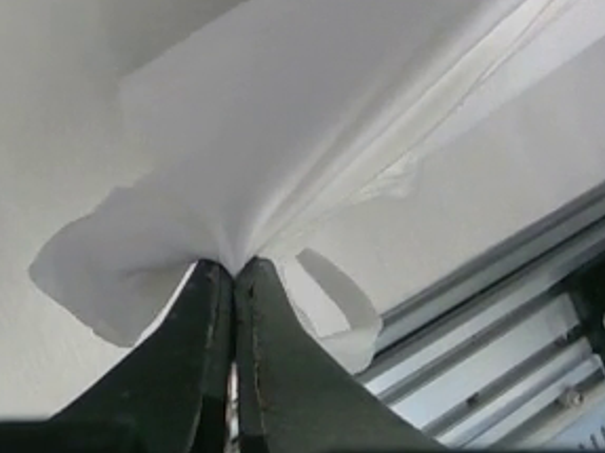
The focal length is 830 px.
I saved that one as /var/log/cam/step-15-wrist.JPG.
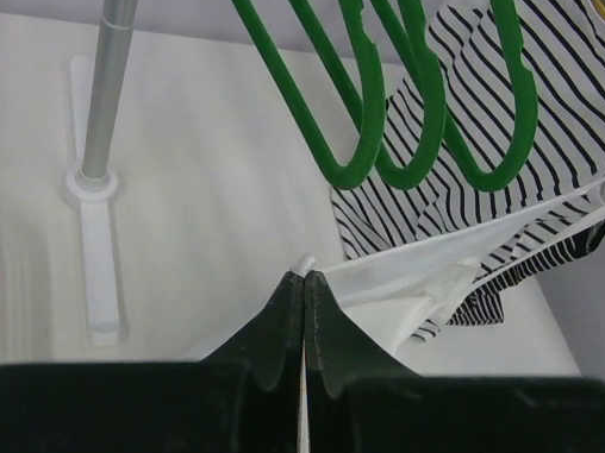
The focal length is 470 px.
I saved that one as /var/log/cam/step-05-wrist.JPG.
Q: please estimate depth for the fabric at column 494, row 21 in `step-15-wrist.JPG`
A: 6.0 inches.
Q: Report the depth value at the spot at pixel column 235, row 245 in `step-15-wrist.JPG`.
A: 5.7 inches.
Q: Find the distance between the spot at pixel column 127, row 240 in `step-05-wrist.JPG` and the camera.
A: 20.9 inches.
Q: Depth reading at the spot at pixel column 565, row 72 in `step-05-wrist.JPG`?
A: 19.2 inches.
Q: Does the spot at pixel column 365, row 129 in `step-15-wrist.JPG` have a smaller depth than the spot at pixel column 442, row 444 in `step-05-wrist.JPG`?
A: No.
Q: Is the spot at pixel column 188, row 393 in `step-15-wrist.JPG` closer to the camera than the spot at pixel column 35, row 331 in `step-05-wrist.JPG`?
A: Yes.
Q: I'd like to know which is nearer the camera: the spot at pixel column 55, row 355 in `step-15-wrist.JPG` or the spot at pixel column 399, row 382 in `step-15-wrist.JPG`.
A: The spot at pixel column 55, row 355 in `step-15-wrist.JPG`.
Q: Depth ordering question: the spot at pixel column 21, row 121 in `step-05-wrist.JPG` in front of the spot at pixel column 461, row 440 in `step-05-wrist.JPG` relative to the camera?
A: No.
